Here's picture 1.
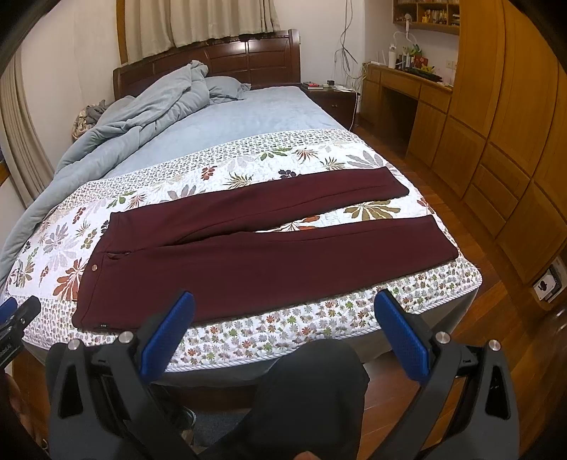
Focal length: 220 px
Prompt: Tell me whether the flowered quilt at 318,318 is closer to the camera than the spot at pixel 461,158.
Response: Yes

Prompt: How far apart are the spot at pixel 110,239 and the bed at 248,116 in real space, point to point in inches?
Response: 37.9

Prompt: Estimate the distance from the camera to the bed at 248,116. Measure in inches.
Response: 43.0

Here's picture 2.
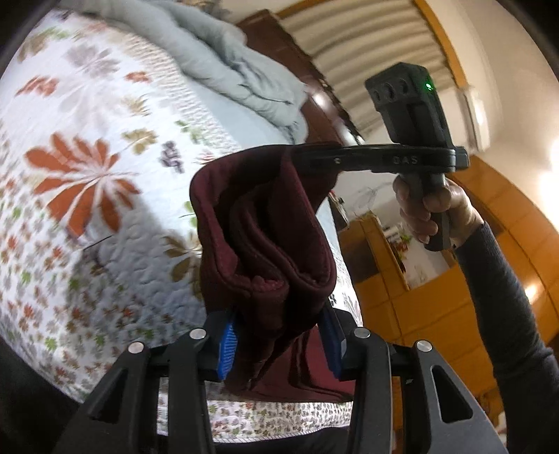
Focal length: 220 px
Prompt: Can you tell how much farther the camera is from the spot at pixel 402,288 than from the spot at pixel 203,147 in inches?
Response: 47.2

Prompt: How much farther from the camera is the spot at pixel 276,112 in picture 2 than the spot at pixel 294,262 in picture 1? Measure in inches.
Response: 32.0

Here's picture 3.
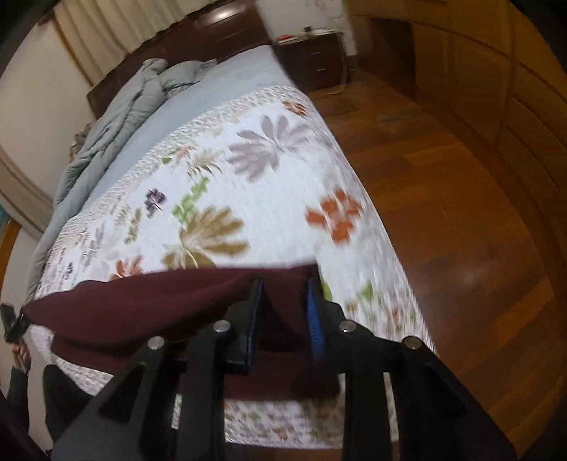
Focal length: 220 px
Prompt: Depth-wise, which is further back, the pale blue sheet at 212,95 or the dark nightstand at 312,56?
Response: dark nightstand

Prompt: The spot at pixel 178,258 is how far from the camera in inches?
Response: 12.0

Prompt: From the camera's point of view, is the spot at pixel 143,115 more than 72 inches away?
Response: No

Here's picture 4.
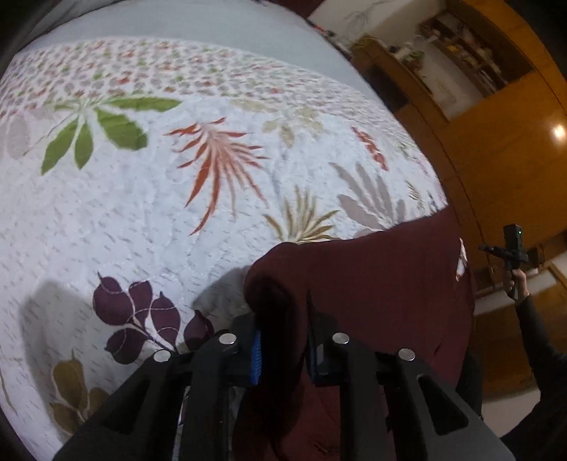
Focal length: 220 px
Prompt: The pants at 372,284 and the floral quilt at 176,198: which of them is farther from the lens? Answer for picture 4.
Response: pants

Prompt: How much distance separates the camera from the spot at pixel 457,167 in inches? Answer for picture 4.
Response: 47.5

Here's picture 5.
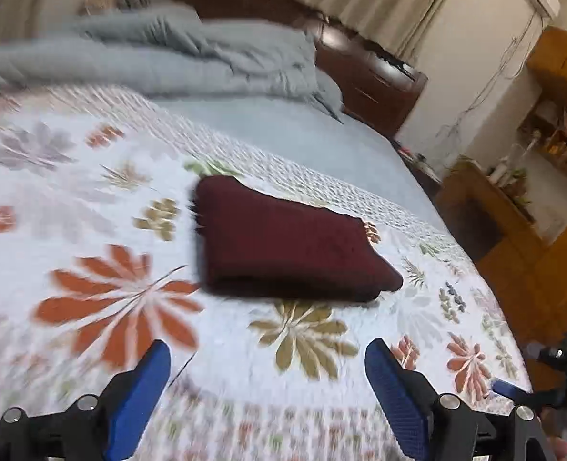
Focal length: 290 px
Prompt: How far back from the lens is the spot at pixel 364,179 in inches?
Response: 37.5

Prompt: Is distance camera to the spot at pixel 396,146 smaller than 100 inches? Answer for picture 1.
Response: Yes

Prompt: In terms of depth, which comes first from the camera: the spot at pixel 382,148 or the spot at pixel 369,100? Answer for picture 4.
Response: spot at pixel 382,148

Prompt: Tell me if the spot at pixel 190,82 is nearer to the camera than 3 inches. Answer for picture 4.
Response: No

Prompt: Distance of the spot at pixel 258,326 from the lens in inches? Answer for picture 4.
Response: 3.6

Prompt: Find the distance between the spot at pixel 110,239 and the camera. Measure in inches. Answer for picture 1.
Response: 18.3

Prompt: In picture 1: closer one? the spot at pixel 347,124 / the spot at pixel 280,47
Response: spot at pixel 280,47

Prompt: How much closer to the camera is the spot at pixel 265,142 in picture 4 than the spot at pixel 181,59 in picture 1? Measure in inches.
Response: 45.0

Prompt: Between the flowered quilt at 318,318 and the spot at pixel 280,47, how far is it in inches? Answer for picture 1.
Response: 86.4

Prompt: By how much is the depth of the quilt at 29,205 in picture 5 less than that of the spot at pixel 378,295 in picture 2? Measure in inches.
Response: 63.9

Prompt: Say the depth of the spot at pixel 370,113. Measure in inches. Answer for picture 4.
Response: 17.8

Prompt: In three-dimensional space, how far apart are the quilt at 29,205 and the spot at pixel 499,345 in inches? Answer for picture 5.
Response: 38.3

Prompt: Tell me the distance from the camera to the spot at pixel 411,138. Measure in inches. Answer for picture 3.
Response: 36.4

